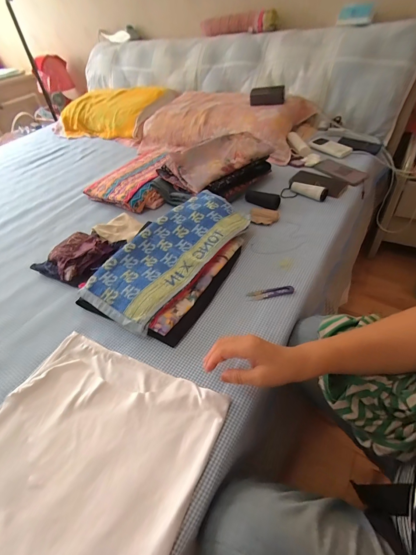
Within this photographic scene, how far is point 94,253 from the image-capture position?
24.78 inches

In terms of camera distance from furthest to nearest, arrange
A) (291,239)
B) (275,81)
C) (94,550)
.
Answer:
1. (275,81)
2. (291,239)
3. (94,550)

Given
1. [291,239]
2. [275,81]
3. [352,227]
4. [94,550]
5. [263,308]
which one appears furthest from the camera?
[275,81]

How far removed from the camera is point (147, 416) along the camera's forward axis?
41.6 cm

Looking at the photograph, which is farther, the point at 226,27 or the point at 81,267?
the point at 226,27

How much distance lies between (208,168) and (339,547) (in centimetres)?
79.2

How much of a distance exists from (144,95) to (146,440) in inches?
56.81

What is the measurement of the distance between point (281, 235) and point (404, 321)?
1.249 ft

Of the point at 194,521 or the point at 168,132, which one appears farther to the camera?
the point at 168,132

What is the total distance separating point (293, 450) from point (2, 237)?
1.039 metres

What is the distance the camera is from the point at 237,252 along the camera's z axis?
66.2 centimetres

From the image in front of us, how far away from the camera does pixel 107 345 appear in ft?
1.682

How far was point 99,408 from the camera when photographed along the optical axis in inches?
16.86

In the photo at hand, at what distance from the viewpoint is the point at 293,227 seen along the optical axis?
2.394 ft

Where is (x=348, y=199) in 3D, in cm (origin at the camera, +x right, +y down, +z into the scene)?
(42.0, -23.5, 80.5)

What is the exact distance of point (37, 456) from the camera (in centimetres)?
38.7

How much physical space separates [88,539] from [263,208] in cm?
74.3

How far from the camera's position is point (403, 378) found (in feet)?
1.247

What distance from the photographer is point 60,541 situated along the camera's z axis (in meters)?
0.320

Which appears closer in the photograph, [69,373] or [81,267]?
[69,373]

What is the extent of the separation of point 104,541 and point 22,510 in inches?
4.63

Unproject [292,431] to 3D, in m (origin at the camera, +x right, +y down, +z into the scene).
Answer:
(0.240, 0.439, 0.764)

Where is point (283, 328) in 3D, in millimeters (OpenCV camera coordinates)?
(153, 104, 544)
